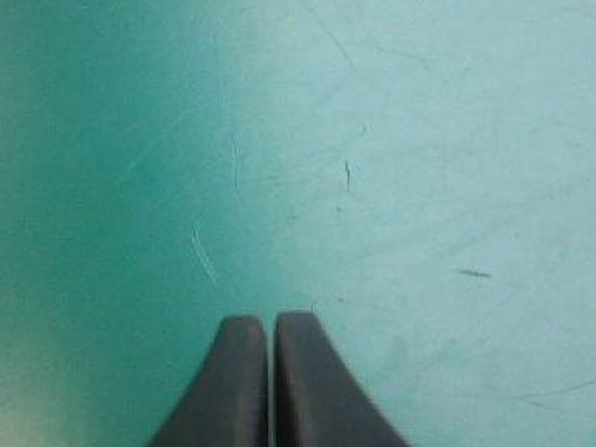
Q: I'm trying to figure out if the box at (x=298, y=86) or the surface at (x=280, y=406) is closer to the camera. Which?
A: box not found
Q: So how far away from us is the bare teal-green cover at (x=484, y=52) in this picture? I need it in centimetres. A rough figure will do. Write numbers in words.
A: twenty-six centimetres
Q: Compute the norm of the vector from the surface at (x=169, y=214) to the surface at (x=469, y=186). I need it in centimetres. A rough figure will do. Write numbers in words.
A: nine centimetres
Q: Camera distance of the surface at (x=346, y=63)? I need it in centimetres. A rough figure will do. Write numbers in words.
A: twenty-six centimetres
